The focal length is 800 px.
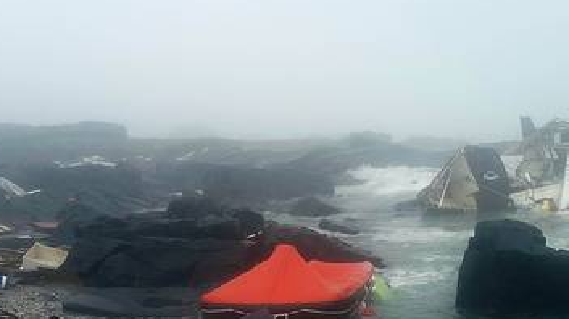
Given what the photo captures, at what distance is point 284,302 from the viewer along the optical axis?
11.2 m

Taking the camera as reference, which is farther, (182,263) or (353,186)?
(353,186)

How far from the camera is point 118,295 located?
1335cm

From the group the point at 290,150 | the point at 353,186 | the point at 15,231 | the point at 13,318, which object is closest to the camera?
the point at 13,318

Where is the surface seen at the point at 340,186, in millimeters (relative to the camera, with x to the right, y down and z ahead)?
(2629, 1249, 37455)

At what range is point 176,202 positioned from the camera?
18656mm

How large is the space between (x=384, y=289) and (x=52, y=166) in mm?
18249

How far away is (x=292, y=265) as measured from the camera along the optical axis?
12038 mm

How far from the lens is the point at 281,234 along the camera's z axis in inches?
603

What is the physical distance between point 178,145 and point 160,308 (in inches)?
1518

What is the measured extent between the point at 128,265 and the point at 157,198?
48.1 feet

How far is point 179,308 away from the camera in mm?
12525

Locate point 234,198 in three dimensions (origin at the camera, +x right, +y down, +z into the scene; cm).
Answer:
(-187, 148, 2980)

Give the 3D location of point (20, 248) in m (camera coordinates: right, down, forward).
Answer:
(-5.60, 1.89, 16.73)

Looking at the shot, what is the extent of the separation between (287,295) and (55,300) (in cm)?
417

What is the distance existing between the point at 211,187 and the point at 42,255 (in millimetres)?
15827

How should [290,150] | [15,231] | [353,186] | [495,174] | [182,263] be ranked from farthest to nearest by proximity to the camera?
[290,150] → [353,186] → [495,174] → [15,231] → [182,263]

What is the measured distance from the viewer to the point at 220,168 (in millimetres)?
34314

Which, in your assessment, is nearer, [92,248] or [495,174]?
[92,248]

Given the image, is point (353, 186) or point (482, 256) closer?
point (482, 256)

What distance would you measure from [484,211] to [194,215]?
11.9 m

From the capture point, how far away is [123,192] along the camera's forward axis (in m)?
27.3

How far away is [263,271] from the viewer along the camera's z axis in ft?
39.3
